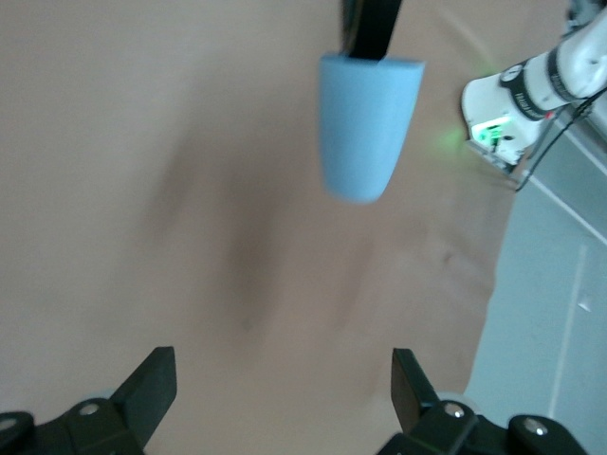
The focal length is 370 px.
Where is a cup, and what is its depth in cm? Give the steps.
Position in the image: (365, 123)
Edge pixels: (319, 126), (406, 133)
Size in pixels = √((406 - 319)² + (133 - 126)²) = 87 px
Physical size ≈ 6.5 cm
Distance = focal length · physical size / size in pixels = 370 · 6.5 / 87 = 27.6 cm
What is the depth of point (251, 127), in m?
0.616
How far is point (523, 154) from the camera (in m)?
0.901
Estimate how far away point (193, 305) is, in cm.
55.0
